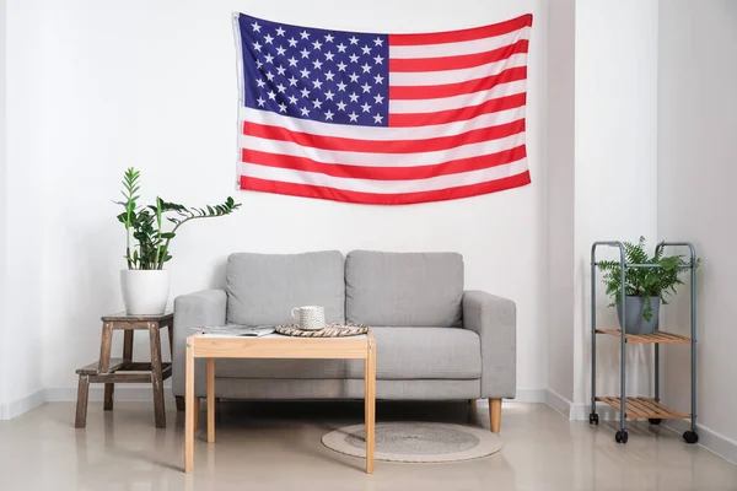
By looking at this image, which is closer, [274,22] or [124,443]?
[124,443]

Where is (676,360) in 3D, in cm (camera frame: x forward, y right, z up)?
(359, 152, -57)

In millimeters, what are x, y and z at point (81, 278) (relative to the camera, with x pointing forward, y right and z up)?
(4164, -1645, -187)

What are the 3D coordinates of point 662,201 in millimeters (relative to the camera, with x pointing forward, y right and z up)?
(3729, 1511, 224)

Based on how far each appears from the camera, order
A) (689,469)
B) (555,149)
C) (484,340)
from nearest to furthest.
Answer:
(689,469) → (484,340) → (555,149)

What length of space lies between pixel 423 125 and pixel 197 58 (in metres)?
1.38

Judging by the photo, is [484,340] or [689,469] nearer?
[689,469]

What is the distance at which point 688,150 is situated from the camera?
3453 millimetres

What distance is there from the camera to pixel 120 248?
4.19 metres

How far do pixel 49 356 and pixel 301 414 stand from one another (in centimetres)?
152

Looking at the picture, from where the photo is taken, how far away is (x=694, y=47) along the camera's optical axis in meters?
3.38

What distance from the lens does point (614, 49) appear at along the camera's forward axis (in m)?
3.81

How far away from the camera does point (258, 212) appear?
13.9 feet

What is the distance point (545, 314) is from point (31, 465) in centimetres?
280

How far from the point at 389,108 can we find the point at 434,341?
5.10 feet

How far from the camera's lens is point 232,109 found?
4238 millimetres

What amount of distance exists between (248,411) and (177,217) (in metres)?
1.19

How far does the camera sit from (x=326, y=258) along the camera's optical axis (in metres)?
3.98

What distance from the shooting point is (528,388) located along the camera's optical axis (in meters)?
4.25

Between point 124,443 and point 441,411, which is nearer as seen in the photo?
point 124,443

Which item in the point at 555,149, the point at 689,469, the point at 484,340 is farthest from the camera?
the point at 555,149

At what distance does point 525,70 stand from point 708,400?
208 cm

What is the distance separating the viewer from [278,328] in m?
2.93
